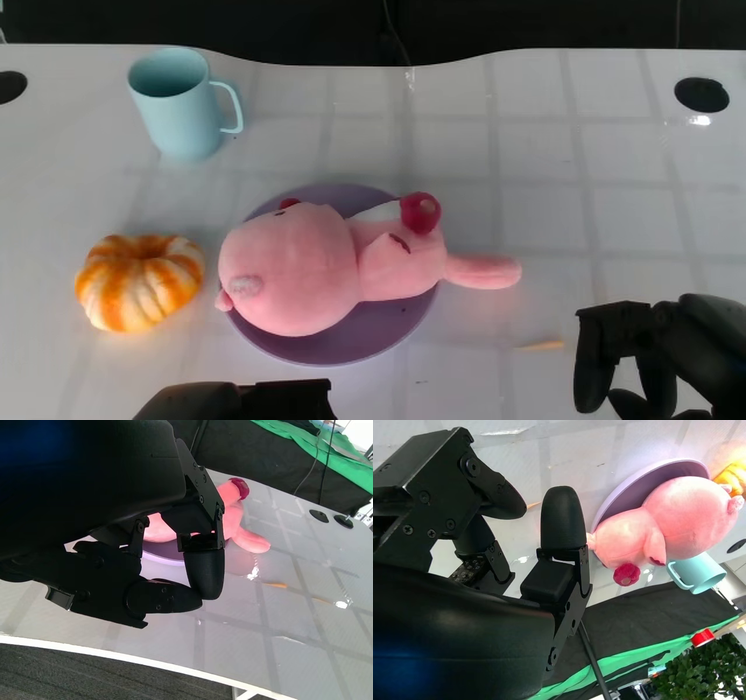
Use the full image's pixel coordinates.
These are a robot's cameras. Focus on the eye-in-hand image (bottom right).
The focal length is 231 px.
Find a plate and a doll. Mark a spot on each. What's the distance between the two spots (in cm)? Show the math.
Plate: at (647, 478), depth ≈ 29.9 cm
Doll: at (664, 525), depth ≈ 28.1 cm
Offset across the image ≈ 6.6 cm
Depth offset = 29.9 - 28.1 = 1.8 cm
Straight-line distance = √(offset across the image² + depth offset²) = √(6.6² + 1.8²) = 6.8 cm
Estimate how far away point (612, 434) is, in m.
0.24
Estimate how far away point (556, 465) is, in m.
0.25
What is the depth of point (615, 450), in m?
0.26
